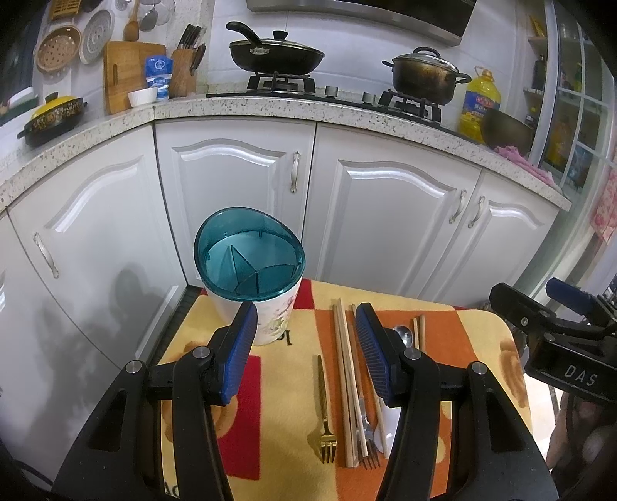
How far away from the viewer does the surface at [141, 300] sit? (Unit: cm) Number only. 59.6
Between the surface at [307, 259] and the surface at [191, 175], how far is it? (Unit: cm) Number only. 43.0
Quick one: depth of the gold fork at [326, 416]? (Unit: cm) Number only. 22.6
Between the surface at [230, 228] and the gold fork at [326, 416], how far is it? (Unit: cm) Number only. 25.6
Need depth of the surface at [294, 355] from the camera. (Unit: cm) Number only. 29.0
Checking: how far is the surface at [447, 95] from my camera right now? (Unit: cm) Number only. 54.4
How long would a straight line from the surface at [141, 300] to the surface at [404, 152] be? (Unit: cm) Number only. 83.7
